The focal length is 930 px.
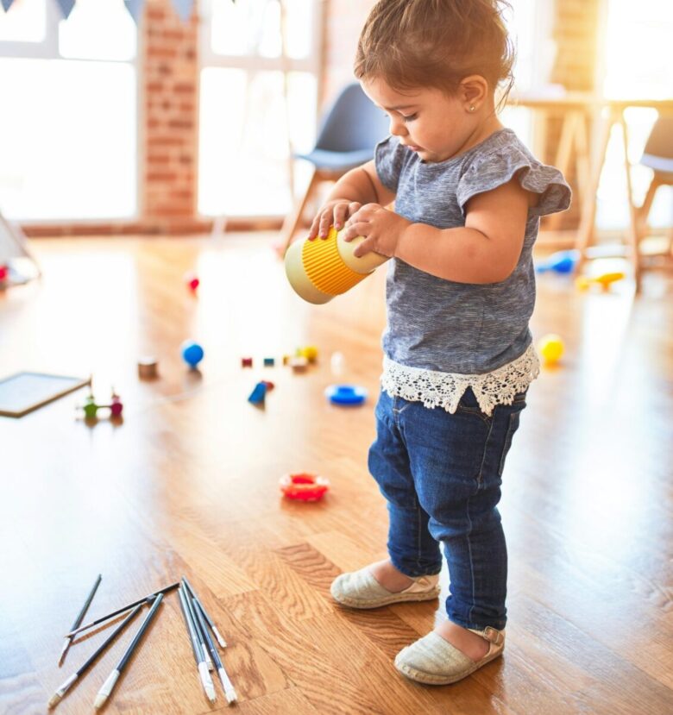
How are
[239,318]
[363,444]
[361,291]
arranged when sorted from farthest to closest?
[361,291], [239,318], [363,444]

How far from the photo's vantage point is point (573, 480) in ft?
5.87

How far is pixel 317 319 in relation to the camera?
9.85 ft

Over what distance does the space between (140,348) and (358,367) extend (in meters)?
0.62

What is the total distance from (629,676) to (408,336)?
1.68ft

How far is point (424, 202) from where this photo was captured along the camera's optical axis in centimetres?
112

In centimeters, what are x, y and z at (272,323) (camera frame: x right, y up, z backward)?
(-20, 11, -292)

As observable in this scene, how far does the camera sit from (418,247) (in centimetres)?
106

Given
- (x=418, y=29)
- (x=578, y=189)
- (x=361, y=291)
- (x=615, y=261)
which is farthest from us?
(x=578, y=189)

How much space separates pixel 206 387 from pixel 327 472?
1.94ft

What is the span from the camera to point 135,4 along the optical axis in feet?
7.36

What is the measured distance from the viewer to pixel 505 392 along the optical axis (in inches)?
44.7

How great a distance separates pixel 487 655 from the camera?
119cm

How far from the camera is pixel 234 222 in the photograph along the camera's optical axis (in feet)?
16.1

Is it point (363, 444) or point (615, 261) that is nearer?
point (363, 444)

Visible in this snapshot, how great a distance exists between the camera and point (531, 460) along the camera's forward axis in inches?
74.0

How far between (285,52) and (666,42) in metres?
2.23

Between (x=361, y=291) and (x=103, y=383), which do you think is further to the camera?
(x=361, y=291)

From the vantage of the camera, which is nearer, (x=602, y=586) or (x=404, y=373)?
(x=404, y=373)

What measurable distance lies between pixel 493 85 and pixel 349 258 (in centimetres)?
26

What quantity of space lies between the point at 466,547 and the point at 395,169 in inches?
19.6

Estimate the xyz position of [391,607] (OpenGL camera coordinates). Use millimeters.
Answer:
(78, -356, -1325)

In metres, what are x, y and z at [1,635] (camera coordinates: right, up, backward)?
(-0.43, -0.36, -1.20)
